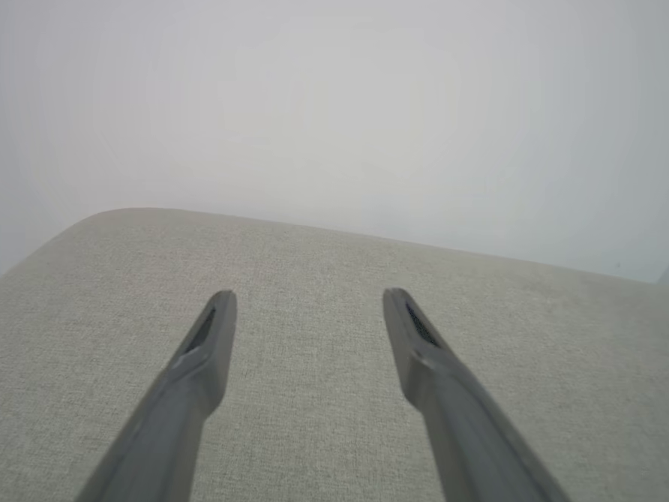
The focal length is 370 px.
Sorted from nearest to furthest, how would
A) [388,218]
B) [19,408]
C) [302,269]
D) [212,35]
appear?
1. [19,408]
2. [302,269]
3. [212,35]
4. [388,218]

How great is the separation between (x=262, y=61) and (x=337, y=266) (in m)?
0.333

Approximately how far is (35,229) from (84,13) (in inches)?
15.07

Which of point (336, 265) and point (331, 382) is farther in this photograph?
point (336, 265)

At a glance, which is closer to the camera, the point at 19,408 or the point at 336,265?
the point at 19,408

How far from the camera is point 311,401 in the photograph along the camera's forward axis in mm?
257

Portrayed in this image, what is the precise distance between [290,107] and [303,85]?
0.038m

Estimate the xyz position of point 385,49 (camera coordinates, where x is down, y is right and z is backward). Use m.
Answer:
(-0.291, 0.073, -0.532)

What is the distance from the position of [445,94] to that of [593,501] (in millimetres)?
521

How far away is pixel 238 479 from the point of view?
209 mm

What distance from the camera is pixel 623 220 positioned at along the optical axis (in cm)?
70.7

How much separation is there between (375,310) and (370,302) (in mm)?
12

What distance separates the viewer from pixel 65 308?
303mm

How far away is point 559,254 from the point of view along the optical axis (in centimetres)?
73.6

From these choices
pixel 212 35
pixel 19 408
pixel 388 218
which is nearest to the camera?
pixel 19 408

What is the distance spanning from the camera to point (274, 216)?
25.76 inches

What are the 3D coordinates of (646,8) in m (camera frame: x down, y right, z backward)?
(-0.344, 0.443, -0.520)

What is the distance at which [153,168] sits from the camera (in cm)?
59.8

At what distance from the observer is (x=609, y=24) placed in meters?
0.532

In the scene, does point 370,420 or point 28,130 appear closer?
point 370,420

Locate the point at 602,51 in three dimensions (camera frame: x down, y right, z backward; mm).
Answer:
(-297, 399, -554)

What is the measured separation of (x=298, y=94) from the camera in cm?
55.8
